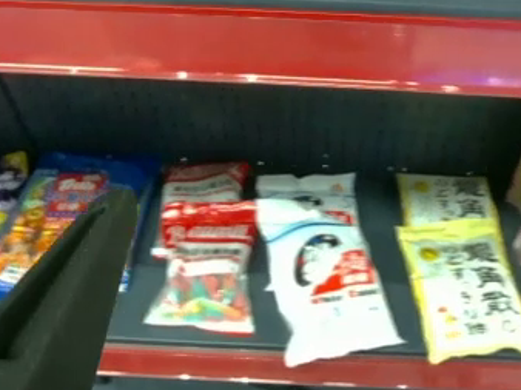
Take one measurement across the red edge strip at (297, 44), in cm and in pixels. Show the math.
Actual span ≈ 3.7 cm
Endpoints: (295, 83), (299, 11)
Apparent span = √((299 − 295)² + (83 − 11)²) = 72 px
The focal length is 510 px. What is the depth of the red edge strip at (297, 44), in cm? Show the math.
Depth = focal length × actual span / apparent span = 510 × 3.7 / 72 = 26.2 cm
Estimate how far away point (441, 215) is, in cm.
66.1
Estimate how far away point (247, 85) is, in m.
0.628
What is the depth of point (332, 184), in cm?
69.6
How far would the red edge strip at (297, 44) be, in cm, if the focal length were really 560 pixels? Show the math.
Depth = focal length × actual span / apparent span = 560 × 3.7 / 72 = 28.8 cm
